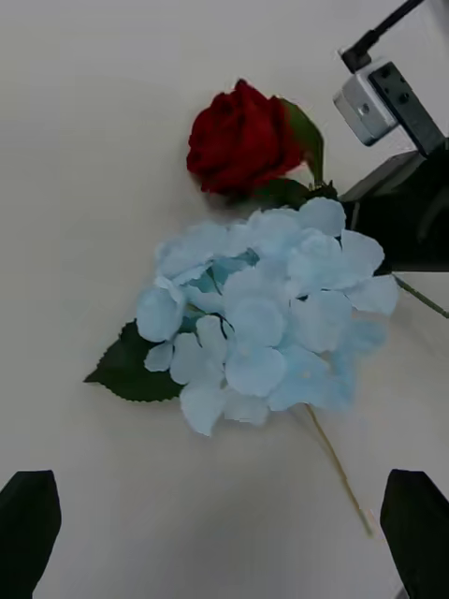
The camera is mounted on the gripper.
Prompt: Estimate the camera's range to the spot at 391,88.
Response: ~221 mm

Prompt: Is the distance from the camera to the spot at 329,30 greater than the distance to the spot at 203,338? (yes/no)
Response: yes

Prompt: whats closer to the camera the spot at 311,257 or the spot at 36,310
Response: the spot at 311,257

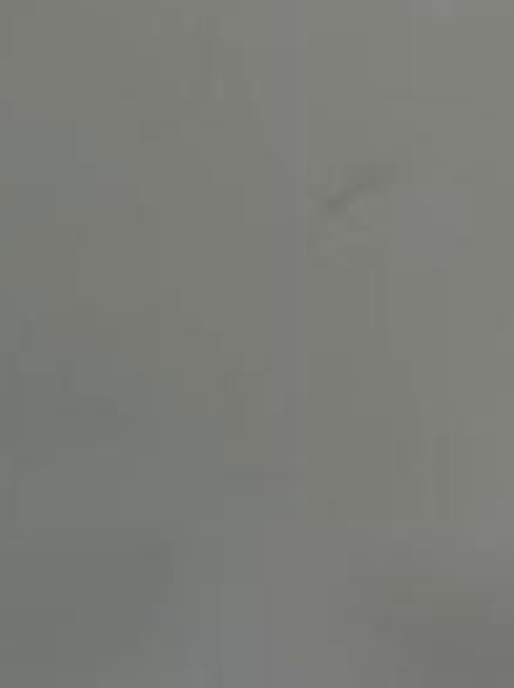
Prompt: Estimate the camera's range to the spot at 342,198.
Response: ~217 mm

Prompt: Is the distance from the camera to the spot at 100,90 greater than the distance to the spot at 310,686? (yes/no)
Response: no

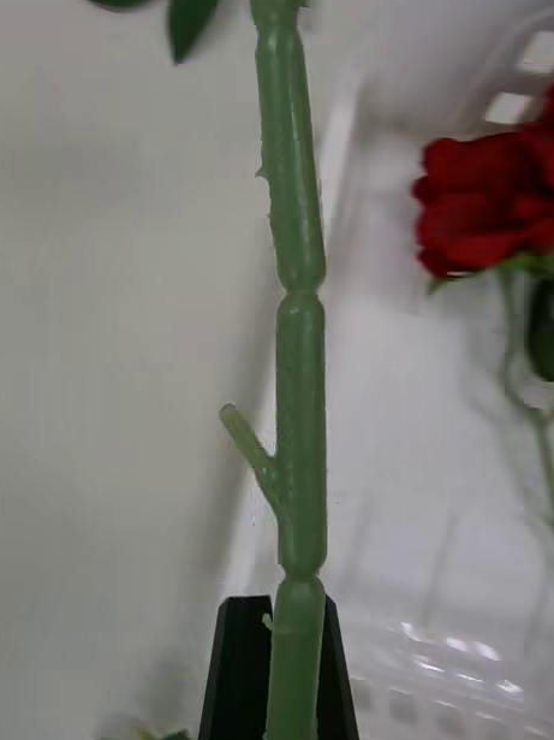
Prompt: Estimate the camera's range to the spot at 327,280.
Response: ~274 mm

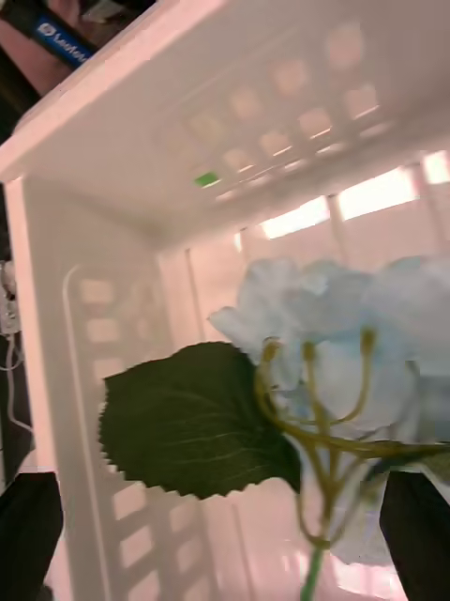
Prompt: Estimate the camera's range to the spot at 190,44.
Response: ~149 mm

